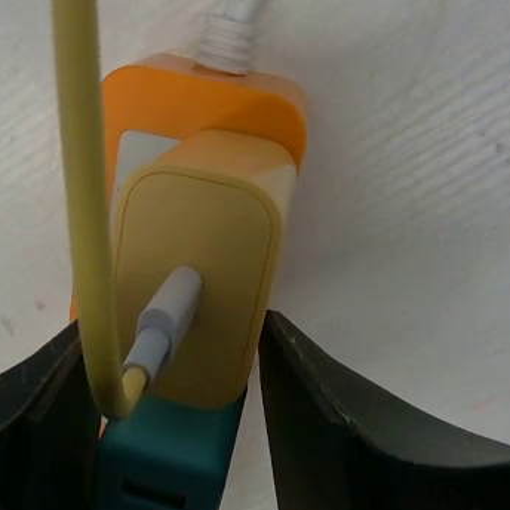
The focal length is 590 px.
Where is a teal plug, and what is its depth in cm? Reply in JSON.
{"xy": [162, 469], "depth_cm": 10.4}
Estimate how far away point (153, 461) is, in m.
0.10
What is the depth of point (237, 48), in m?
0.14
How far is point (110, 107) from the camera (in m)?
0.13
